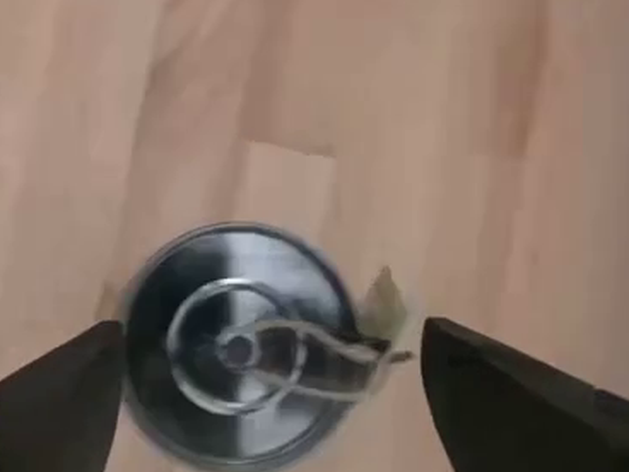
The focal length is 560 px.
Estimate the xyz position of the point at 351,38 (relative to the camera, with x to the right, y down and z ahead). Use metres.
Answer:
(0.017, -0.095, 0.276)

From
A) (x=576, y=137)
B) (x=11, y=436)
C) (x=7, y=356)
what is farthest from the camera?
(x=576, y=137)

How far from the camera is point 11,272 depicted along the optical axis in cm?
23.5

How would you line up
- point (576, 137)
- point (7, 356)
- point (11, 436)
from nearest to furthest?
1. point (11, 436)
2. point (7, 356)
3. point (576, 137)

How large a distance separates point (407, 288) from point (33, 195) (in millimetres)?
181

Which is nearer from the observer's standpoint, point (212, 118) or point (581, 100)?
point (212, 118)

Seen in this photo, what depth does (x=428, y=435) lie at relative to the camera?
27.0 centimetres

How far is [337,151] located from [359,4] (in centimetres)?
7.4

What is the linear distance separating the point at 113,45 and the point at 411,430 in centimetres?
22.9

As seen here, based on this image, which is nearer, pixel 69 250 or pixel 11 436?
pixel 11 436

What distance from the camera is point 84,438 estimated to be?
0.078 m

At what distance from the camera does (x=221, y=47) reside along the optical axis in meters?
0.260

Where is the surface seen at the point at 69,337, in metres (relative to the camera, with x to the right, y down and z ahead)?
(-0.112, 0.047, 0.239)

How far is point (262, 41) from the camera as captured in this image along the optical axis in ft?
0.870

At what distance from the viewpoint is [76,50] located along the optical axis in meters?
0.246

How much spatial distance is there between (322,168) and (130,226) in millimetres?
94

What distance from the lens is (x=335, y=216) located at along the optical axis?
26.7 cm

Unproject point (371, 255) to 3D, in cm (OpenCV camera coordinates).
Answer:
(2.6, 0.9, 26.9)

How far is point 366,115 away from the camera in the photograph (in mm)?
274

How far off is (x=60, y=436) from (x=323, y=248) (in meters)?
0.199

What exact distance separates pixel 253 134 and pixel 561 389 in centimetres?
20.2

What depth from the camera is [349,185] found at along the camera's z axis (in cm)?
26.9
